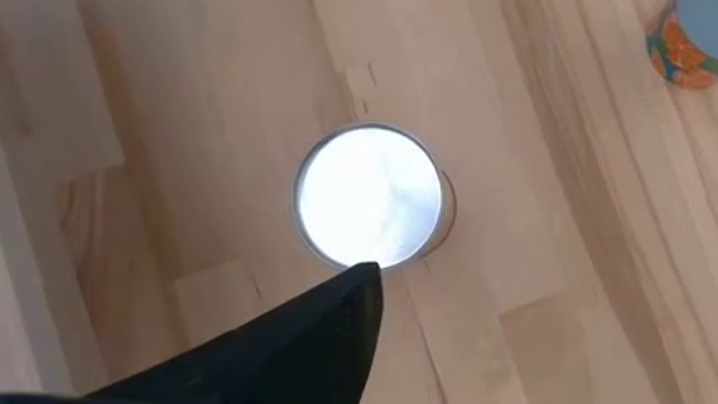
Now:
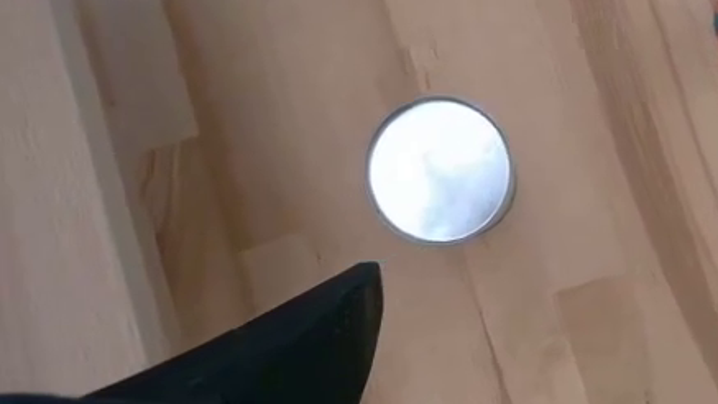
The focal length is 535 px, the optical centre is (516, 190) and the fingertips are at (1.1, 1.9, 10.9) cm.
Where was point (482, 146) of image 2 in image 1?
[414, 171]
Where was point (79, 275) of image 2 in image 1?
out of view
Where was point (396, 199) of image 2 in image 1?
[325, 227]
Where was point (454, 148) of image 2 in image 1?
[385, 174]
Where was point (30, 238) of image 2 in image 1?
out of view
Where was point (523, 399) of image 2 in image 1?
out of view
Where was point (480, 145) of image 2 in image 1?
[412, 170]
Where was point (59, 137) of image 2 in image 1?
out of view
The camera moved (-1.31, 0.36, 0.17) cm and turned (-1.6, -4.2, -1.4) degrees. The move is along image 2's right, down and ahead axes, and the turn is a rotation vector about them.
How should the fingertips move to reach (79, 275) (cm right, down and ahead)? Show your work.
Match in image 1: out of view, so can't triangulate
Depth ≈ 18.8 cm
Right of the camera ≈ -15.6 cm
Down from the camera ≈ 3.0 cm
Offset = (right, down, depth) - fingertips = (-15.6, 3.0, 18.8) - (1.1, 1.9, 10.9) = (-16.7, 1.1, 7.9) cm
If I closed now, would that point be between the fingertips? no
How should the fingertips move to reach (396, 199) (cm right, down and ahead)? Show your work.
Match in image 1: (325, 227)
Lens distortion: small
Without the rotation = (325, 227) rotated by (1.6, 4.2, 1.4) degrees = (368, 207)
Shift in x = 368 - 396 = -28 px
Pixels from centre = 368 - 516 = -148 px
Depth = (focal length · move right - pixels from centre · move ahead) / shift = (535 · (-1.31) - (-148) · 0.17) / (-28) = (-700.85 - (-25.16)) / (-28) = -675.69 / (-28) = 24.1 cm
Right of the camera = (x - centre x) · depth / focal length = (396 - 516) · 24.1 / 535 = -5.4 cm
Down from the camera = (y - centre y) · depth / focal length = (199 - 190) · 24.1 / 535 = 0.4 cm
Offset = (right, down, depth) - fingertips = (-5.4, 0.4, 24.1) - (1.1, 1.9, 10.9) = (-6.5, -1.5, 13.2) cm
If I closed now, would that point be between the fingertips? no
